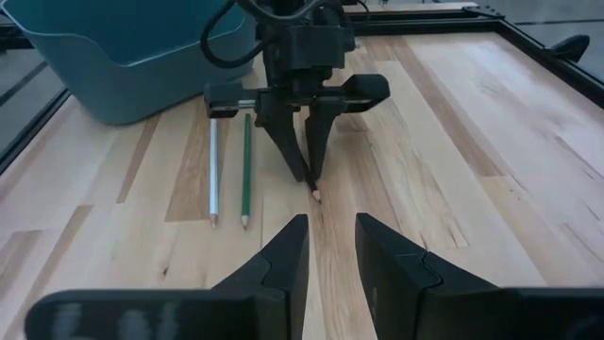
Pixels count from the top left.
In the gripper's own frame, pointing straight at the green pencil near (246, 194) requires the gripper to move down.
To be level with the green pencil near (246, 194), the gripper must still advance 17.4 cm.
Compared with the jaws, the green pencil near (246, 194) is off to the left.
